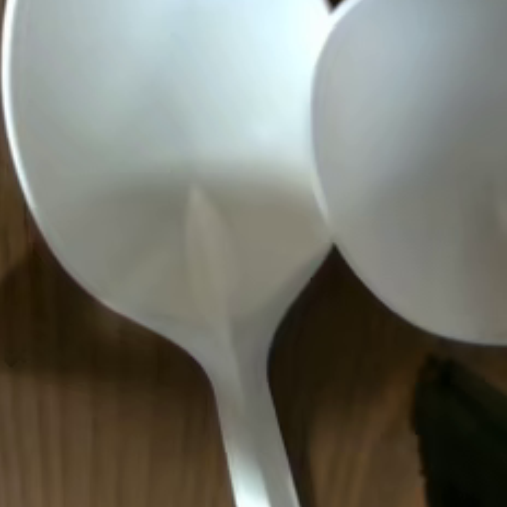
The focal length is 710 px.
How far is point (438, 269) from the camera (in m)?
0.10
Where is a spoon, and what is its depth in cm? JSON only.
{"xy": [167, 7], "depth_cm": 8.0}
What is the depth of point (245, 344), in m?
0.11
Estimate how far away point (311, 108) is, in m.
0.09
